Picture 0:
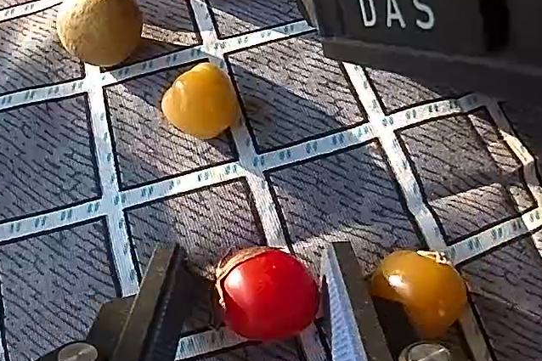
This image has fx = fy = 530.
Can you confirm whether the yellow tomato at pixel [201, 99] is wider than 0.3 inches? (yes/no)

Yes.

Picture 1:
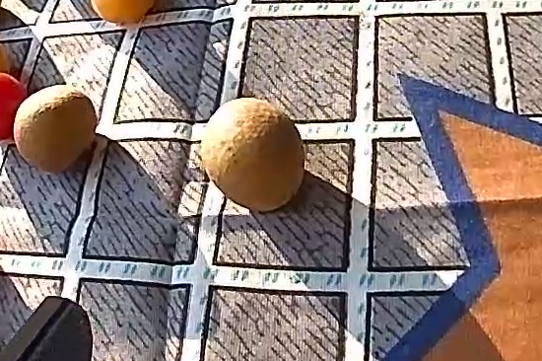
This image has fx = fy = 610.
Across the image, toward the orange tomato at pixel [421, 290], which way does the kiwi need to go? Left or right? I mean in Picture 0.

Right.

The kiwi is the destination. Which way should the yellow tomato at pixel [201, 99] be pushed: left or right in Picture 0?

Left.

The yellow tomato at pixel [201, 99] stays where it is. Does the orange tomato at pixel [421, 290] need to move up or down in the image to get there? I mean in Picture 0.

Up.

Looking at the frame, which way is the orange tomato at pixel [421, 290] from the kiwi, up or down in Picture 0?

Down.

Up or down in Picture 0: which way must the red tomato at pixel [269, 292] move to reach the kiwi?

Up.

